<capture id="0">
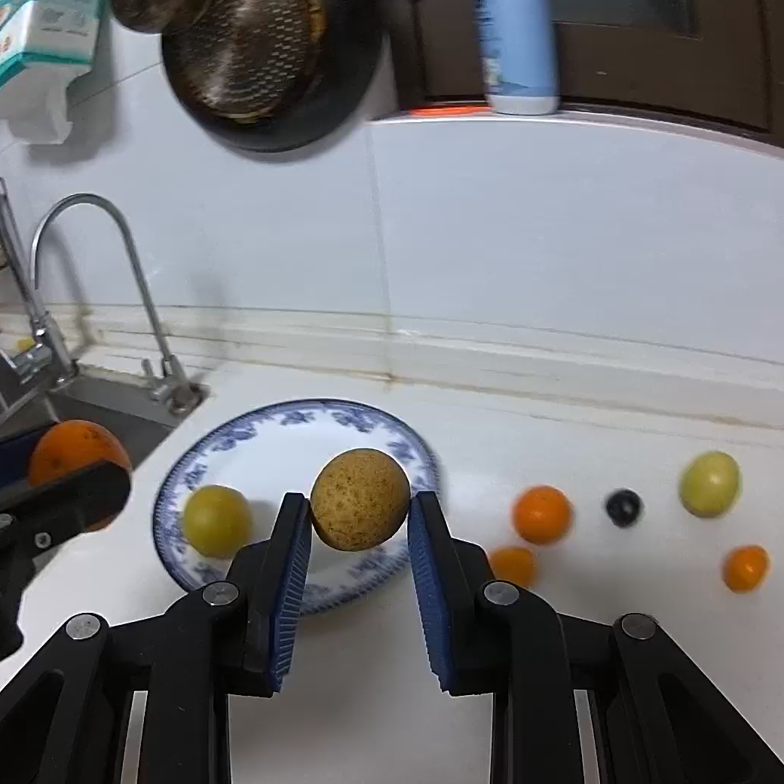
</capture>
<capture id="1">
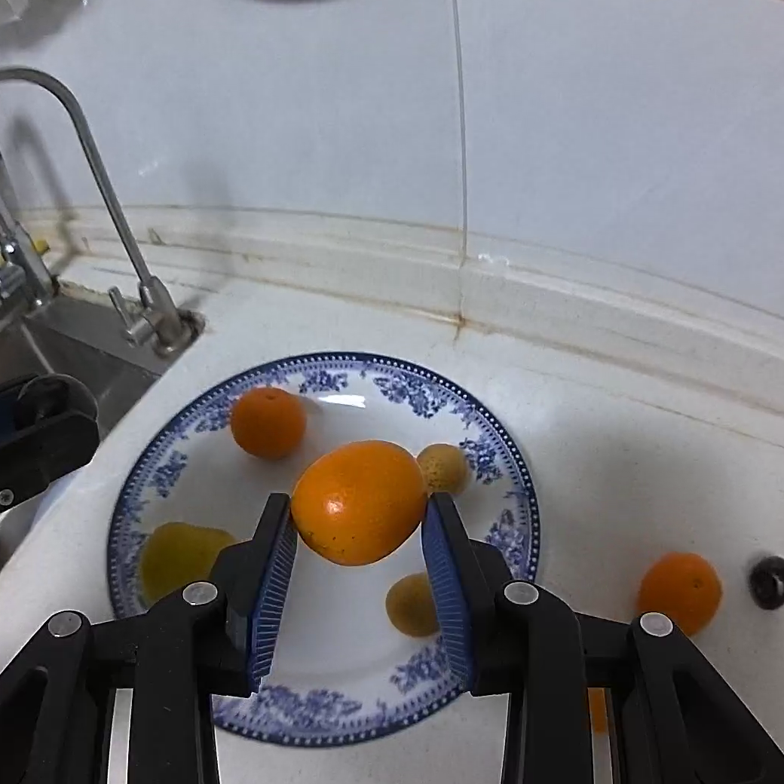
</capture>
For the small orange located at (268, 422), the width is 4.2 centimetres.
